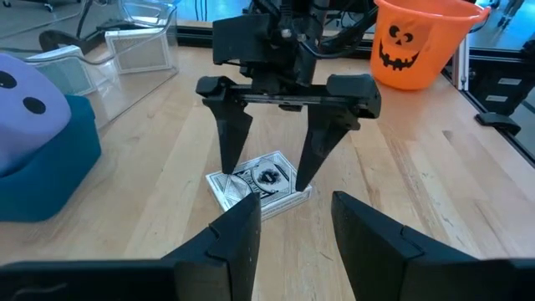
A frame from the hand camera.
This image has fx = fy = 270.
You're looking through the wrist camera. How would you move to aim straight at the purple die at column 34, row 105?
Roughly 21.3 centimetres to the left and 1.5 centimetres up.
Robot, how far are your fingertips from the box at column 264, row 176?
It's 18.2 centimetres.
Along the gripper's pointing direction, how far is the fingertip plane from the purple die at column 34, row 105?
Around 13.4 centimetres to go.
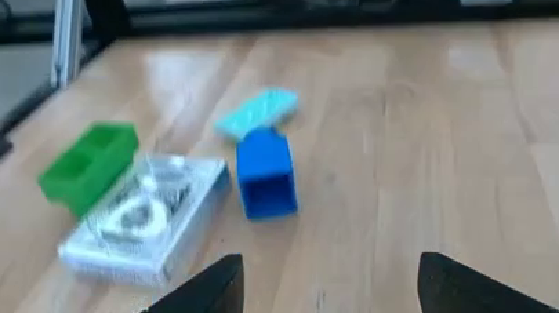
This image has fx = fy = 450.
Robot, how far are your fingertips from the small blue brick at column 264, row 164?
It's 15.3 centimetres.
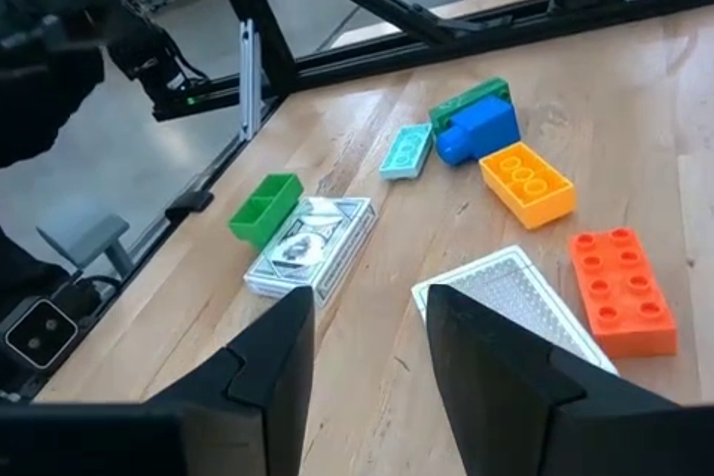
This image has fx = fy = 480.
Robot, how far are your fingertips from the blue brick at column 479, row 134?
It's 28.5 centimetres.
